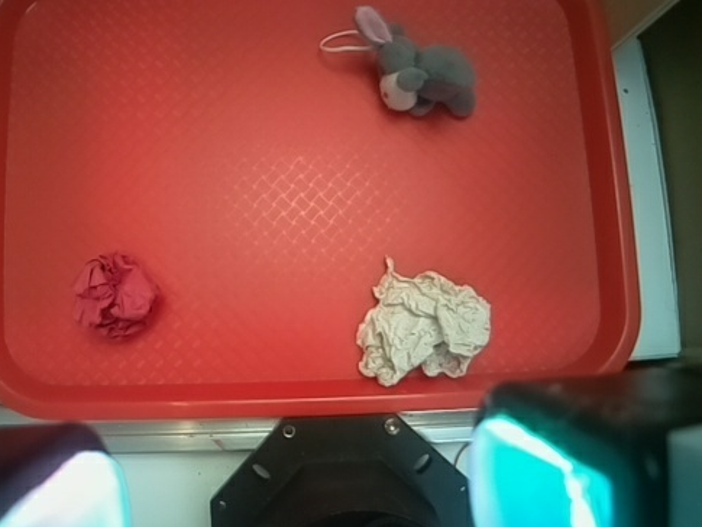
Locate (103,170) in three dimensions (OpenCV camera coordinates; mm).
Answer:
(-165, -63, 305)

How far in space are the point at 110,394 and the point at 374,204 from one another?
20.9cm

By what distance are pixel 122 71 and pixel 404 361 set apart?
0.886 ft

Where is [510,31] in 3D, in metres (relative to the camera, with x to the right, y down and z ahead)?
(0.113, -0.164, 0.345)

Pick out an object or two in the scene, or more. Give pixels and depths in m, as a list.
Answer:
- red tray (297, 191): 0.317 m
- gray animal (423, 76): 0.313 m
- red cloth wad (115, 293): 0.282 m
- white paper wad (426, 323): 0.304 m

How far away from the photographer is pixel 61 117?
0.306 m

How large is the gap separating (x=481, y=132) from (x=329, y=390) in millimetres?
200

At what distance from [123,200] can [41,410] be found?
14.3cm

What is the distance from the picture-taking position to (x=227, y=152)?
0.315 meters

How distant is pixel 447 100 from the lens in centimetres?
32.8

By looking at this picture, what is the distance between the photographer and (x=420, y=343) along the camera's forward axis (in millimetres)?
301

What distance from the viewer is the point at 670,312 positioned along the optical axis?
35.4 centimetres

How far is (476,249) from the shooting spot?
32.5cm

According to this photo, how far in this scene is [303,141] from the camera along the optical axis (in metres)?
0.321

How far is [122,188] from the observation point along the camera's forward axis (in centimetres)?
30.5
